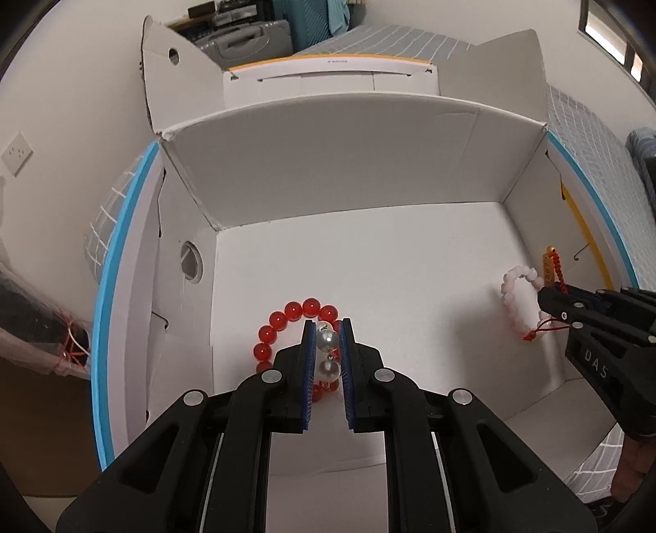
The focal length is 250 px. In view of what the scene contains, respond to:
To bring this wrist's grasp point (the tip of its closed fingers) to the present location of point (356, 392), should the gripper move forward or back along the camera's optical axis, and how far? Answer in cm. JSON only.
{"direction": "back", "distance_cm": 6.0}

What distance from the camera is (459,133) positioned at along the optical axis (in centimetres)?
16.4

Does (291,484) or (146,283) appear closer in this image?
(146,283)

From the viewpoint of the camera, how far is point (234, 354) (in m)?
0.185

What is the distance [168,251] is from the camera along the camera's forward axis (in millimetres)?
145

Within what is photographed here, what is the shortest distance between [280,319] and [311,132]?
13.9cm

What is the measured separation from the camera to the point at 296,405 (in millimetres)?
65

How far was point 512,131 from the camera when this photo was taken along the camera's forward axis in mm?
155

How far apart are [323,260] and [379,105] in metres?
0.135

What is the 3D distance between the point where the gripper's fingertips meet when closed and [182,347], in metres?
0.099

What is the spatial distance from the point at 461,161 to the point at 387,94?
0.335ft

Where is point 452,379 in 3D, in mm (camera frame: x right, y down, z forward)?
(100, 87, 169)

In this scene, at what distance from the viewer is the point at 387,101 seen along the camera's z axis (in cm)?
14.1

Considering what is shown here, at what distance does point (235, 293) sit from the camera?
20.8 cm

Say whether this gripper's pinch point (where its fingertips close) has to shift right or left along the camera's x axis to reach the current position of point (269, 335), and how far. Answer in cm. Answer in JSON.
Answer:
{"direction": "left", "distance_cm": 4.2}

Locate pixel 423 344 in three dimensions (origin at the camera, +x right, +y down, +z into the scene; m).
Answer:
(0.077, 0.060, 0.183)

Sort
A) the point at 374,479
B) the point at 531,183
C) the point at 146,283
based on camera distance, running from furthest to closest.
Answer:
the point at 531,183 > the point at 374,479 > the point at 146,283

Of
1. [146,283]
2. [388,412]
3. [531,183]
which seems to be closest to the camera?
[388,412]

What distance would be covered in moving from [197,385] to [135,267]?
9.6 cm

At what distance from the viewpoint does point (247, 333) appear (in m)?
0.193

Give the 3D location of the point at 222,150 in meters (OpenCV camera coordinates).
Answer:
(-0.075, -0.086, 0.158)

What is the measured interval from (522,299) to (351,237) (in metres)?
0.184

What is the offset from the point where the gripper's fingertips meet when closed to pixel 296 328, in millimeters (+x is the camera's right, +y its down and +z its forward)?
(-23, 11, 60)

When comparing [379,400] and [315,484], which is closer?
[379,400]

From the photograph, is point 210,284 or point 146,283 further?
point 210,284

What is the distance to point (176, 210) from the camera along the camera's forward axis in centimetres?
16.0

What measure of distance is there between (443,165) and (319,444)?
252mm
